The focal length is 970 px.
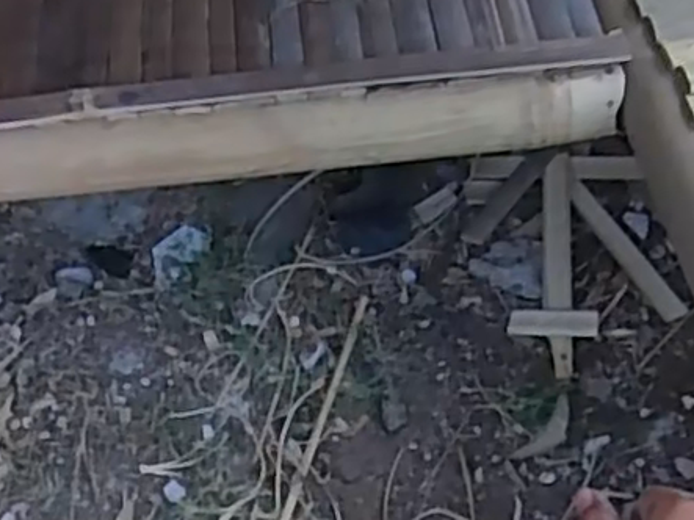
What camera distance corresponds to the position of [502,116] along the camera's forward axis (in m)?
0.70

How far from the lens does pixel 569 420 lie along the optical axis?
78.2 centimetres

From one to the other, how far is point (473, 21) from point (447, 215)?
23.4 centimetres

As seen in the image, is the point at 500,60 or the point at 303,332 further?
the point at 303,332

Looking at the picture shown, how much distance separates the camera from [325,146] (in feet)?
2.29

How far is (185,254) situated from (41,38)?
0.812 ft

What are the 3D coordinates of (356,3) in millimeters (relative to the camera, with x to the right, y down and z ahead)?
(7, -200, 760)

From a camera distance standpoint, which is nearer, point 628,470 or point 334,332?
point 628,470

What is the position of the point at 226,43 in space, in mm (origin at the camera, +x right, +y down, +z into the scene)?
(-93, -167, 748)

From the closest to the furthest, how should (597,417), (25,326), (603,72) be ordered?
(603,72) → (597,417) → (25,326)

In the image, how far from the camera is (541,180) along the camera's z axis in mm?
937

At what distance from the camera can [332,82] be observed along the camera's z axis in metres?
0.72

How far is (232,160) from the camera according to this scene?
2.347 feet

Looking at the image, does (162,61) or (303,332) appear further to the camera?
(303,332)

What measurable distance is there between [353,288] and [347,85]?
9.24 inches

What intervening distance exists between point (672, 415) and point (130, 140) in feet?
1.57

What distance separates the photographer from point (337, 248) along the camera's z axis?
903 millimetres

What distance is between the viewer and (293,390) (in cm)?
83.3

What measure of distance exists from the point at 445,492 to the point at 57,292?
1.329 feet

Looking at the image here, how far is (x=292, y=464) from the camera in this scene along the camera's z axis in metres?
0.79

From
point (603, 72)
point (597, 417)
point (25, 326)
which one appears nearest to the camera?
point (603, 72)

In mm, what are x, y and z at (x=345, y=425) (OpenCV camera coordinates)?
(-1, 138, 815)

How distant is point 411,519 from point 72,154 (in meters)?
0.38
